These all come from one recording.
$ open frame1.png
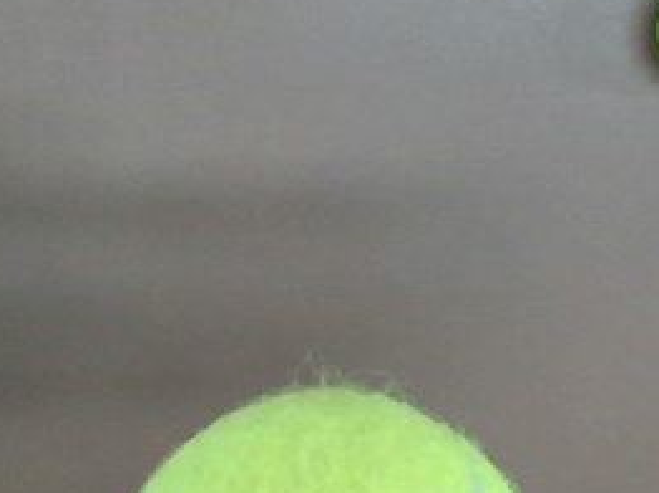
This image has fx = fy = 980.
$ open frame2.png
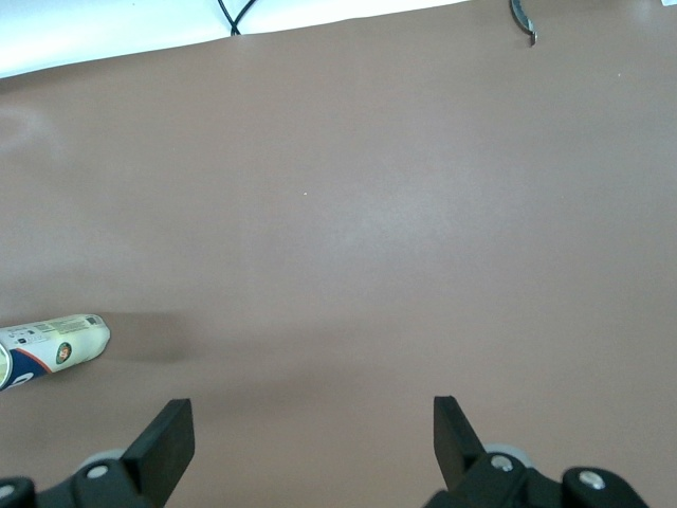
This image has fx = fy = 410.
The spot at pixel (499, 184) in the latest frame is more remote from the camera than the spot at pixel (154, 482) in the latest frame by 0.539 metres.
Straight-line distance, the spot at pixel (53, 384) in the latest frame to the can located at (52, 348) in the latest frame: 0.187 metres.
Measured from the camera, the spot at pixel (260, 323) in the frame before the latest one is 0.601 metres away.
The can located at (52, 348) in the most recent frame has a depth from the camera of 0.520 metres.
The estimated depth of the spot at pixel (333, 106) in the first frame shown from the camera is 0.573 metres.
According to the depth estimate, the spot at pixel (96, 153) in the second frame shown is 0.661 metres from the camera.
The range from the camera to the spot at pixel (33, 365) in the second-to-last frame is 0.617 metres.
